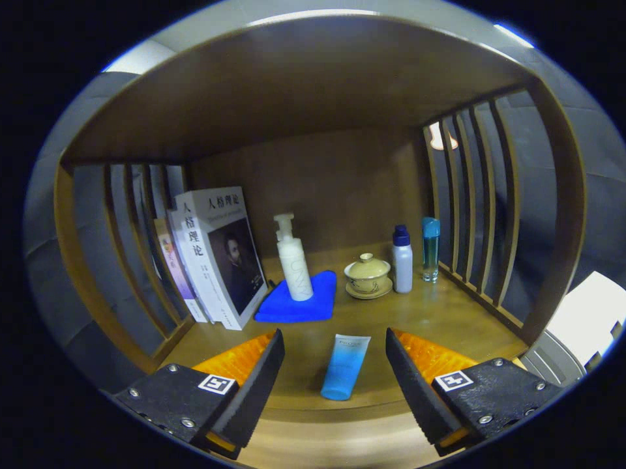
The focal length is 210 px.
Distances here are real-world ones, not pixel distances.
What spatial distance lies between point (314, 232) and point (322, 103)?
0.961ft

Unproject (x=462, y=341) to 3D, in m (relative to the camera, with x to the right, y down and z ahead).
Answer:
(0.193, 0.160, 0.195)

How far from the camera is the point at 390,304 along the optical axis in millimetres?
334

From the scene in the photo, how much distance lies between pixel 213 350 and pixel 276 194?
359 millimetres

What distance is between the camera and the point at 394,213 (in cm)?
43.4

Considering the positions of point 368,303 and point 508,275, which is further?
point 368,303

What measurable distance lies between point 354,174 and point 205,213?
0.296 meters

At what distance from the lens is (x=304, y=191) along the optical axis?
434 mm

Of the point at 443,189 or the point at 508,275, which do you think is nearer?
the point at 508,275

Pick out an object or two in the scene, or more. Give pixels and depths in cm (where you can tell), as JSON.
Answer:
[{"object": "white pump bottle", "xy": [292, 260], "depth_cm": 35.8}, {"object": "blue cap", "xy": [401, 236], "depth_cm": 33.8}, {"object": "folded blue cloth", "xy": [299, 308], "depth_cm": 33.8}, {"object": "wooden countertop", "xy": [430, 319], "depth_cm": 26.3}, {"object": "clear blue-capped bottle", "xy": [430, 249]}, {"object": "saucer", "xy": [370, 296], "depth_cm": 35.1}]

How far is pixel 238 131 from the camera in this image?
308 mm

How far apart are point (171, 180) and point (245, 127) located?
20.1cm

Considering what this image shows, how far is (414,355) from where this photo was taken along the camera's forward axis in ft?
0.301

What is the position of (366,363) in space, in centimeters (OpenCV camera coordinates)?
(6.3, 18.1, 21.1)

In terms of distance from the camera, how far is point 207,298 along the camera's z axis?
307 mm

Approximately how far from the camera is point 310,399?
164 mm

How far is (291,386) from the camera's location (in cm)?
18.8

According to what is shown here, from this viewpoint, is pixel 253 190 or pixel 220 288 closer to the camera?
pixel 220 288
